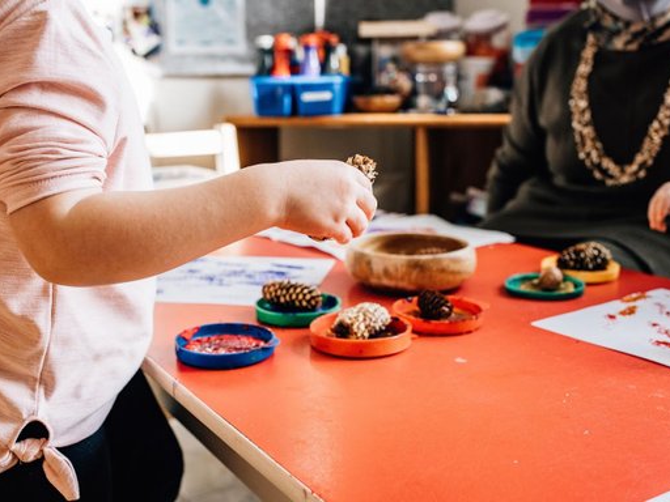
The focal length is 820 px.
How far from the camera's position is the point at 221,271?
1.26 meters

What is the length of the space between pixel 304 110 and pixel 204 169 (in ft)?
1.14

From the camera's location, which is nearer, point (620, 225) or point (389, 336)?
point (389, 336)

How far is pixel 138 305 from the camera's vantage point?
0.87 meters

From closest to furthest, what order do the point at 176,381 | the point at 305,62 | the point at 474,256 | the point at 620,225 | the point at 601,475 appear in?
the point at 601,475 < the point at 176,381 < the point at 474,256 < the point at 620,225 < the point at 305,62

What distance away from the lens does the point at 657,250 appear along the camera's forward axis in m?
1.48

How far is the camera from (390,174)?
285 centimetres

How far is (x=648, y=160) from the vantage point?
161 centimetres

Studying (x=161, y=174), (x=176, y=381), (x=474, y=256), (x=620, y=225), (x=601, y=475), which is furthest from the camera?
(x=161, y=174)

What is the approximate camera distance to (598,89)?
67.6 inches

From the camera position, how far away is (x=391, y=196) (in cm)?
288

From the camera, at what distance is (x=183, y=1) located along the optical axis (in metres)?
2.53

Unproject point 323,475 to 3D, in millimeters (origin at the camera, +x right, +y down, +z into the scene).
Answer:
(-8, 165, 605)

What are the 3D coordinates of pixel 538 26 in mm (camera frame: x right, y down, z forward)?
(608, -671, 2468)

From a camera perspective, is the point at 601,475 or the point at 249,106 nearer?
the point at 601,475

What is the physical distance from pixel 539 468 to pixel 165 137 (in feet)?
4.44

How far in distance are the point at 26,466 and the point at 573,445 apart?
0.52 metres

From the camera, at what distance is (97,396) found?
0.83 m

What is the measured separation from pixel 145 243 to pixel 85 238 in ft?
0.15

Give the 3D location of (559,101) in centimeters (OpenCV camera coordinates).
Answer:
(49, -33, 180)

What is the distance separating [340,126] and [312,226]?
5.96ft

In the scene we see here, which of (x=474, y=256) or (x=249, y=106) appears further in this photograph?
(x=249, y=106)

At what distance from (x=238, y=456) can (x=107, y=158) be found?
0.98ft
